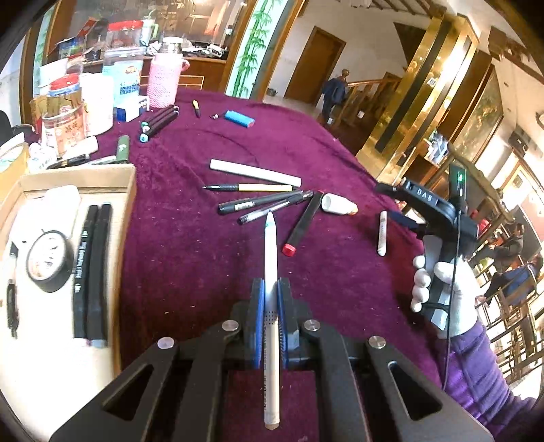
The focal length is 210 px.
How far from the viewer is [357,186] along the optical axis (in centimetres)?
43.1

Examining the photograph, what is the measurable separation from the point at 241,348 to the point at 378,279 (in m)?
0.246

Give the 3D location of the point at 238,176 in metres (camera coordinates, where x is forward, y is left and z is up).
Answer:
(0.303, 0.048, 0.078)

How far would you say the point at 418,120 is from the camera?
58.57 inches

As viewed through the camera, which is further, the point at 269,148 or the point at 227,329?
the point at 269,148

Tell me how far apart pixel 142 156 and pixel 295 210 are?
24.9 cm

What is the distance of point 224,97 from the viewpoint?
56.9cm

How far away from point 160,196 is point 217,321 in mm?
163

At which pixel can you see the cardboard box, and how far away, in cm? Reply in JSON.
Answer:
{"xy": [129, 190], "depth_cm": 16.7}

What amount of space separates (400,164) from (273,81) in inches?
137.43

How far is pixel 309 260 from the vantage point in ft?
0.785

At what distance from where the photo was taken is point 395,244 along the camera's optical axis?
326mm

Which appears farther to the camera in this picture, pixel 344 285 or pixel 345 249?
pixel 345 249

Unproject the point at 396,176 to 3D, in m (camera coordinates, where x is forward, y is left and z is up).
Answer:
(2.001, -1.415, 0.580)

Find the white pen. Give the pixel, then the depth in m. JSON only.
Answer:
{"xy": [271, 269], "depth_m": 0.129}

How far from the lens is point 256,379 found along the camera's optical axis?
13.5 centimetres

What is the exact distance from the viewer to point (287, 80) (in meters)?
3.889

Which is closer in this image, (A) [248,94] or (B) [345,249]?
(B) [345,249]

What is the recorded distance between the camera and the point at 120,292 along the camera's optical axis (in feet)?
0.462
